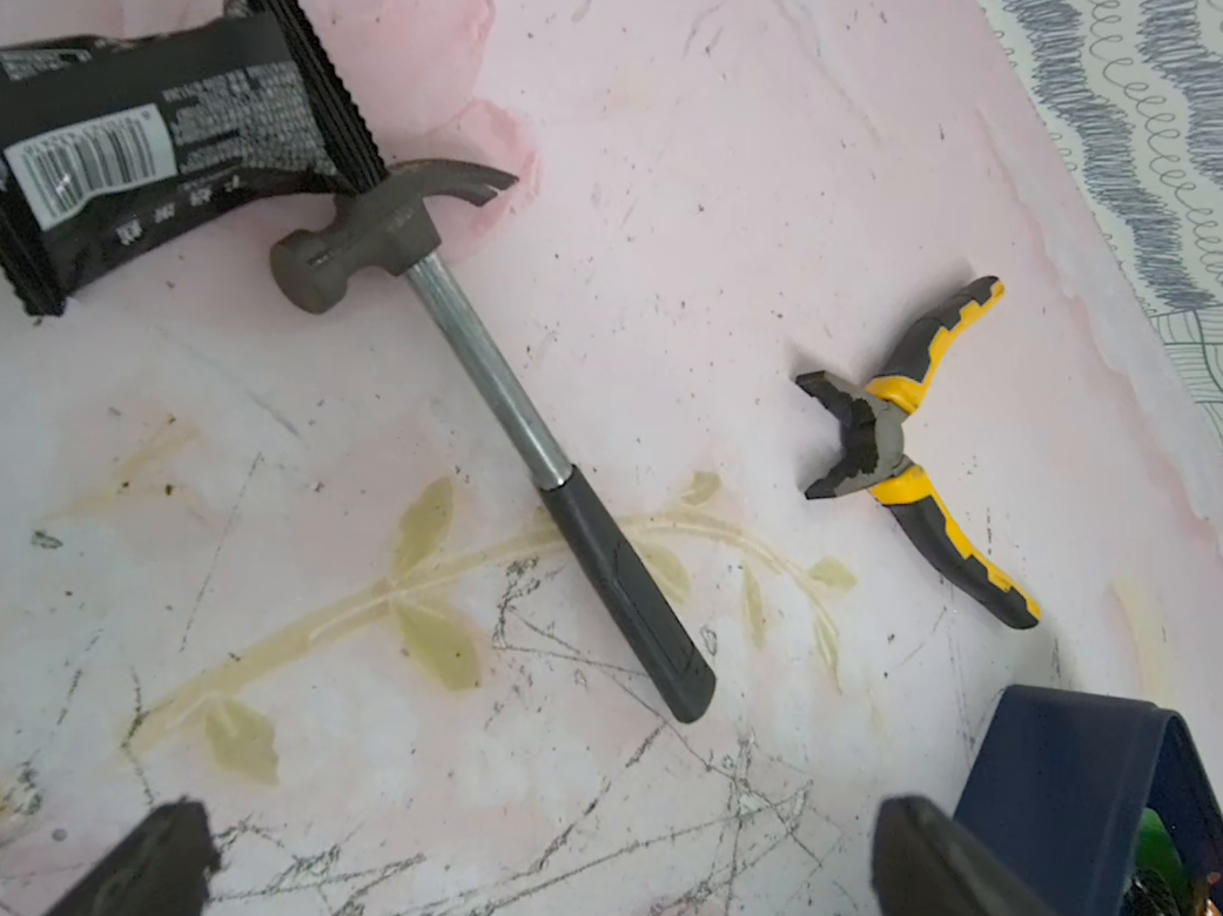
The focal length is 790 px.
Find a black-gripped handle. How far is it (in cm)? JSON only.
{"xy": [616, 572], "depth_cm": 21.5}
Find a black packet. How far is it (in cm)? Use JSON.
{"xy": [92, 146], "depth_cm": 14.2}
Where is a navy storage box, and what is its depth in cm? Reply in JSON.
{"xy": [1079, 762], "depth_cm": 30.5}
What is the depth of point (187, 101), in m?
0.15
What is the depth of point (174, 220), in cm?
16.5
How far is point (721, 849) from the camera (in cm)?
24.1
